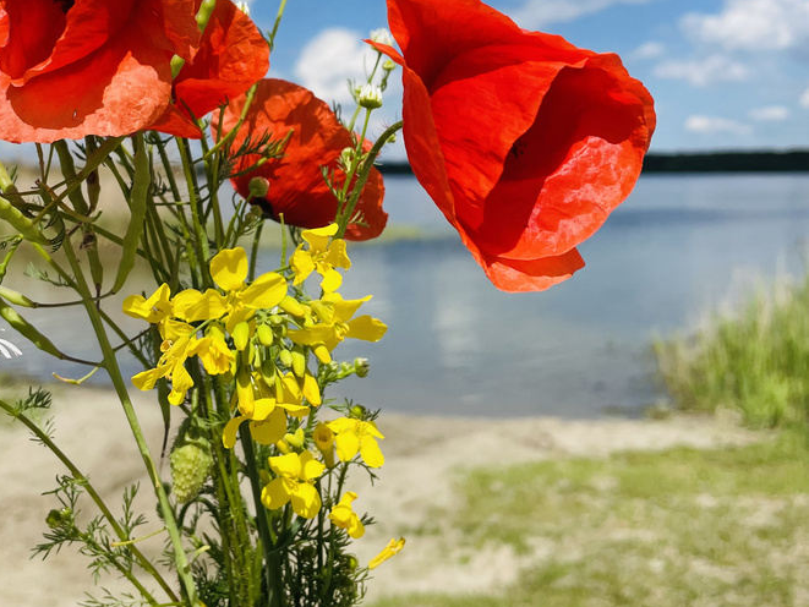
Which of these is closer to the viewer: the yellow flower cluster near [269, 362] or the spot at [315, 562]?

The yellow flower cluster near [269, 362]

How far away does the spot at [553, 173] sit from the point where this was shot? A rough figure will do.

Approximately 319 mm

What's the range from the camera to the spot at [550, 149]? A rough figure will do.

Approximately 324 mm

Estimate, in the real 3D scene, the distance from the spot at [315, 562] to the yellow flower cluster near [269, 362]. A rough figure will do.

Approximately 112 mm

